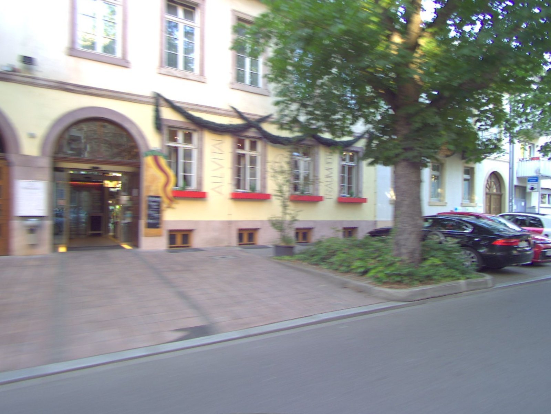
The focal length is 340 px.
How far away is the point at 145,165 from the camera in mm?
9866

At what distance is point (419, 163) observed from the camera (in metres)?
7.06

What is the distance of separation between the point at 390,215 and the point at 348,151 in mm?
8322

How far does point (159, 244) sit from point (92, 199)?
7.92 metres

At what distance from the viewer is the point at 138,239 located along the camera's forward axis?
32.8ft

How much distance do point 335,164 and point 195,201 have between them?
241 inches

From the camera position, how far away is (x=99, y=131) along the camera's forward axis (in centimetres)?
1100

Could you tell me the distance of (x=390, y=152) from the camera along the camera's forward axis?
6870mm

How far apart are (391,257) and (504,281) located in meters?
3.18

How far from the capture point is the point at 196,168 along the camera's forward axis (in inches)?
423

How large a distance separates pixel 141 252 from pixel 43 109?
14.3 ft

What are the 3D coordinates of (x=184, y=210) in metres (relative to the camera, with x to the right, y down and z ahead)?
(-2.88, 0.11, 10.54)

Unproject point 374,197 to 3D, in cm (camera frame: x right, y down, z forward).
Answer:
(438, -41, 1525)

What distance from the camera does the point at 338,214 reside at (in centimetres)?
1405

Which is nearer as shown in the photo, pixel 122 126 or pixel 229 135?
pixel 122 126

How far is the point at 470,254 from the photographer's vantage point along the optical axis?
8.87 meters

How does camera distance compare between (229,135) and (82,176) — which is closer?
(229,135)

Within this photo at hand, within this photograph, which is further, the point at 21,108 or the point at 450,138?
the point at 21,108

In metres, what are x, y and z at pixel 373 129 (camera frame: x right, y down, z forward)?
(2.11, -1.61, 7.44)

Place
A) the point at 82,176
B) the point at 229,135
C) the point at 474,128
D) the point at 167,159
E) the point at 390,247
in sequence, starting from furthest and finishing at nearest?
the point at 82,176 > the point at 229,135 > the point at 167,159 > the point at 474,128 > the point at 390,247

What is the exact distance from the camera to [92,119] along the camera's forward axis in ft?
30.8

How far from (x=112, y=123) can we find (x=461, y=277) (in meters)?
9.58

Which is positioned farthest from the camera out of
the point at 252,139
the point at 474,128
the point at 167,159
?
the point at 252,139
